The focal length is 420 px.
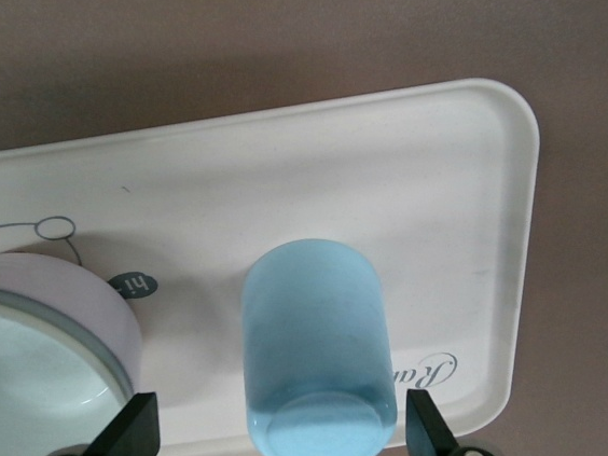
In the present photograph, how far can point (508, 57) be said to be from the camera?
6.95 inches

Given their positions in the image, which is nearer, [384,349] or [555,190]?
[384,349]

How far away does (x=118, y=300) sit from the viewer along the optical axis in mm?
203

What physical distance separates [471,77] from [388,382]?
0.131 m

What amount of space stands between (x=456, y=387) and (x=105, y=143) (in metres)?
0.241

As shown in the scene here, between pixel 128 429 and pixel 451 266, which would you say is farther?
pixel 451 266

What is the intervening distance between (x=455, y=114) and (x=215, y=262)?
13.3 cm

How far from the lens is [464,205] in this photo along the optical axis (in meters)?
0.203

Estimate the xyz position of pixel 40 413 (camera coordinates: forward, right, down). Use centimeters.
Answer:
(22.5, -14.4, 10.1)

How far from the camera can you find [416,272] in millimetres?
219

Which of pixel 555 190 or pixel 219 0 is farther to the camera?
pixel 555 190

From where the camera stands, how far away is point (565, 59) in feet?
0.584

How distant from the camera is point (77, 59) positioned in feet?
0.555

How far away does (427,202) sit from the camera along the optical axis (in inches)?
7.95

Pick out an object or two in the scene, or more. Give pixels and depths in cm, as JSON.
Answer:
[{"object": "cup", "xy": [318, 355], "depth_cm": 14.6}, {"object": "pale bowl", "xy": [38, 355], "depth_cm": 21.1}]

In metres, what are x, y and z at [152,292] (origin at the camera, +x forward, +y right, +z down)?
(0.217, -0.079, 0.034)

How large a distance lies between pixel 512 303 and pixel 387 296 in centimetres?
7.3

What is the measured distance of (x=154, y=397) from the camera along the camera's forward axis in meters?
0.147
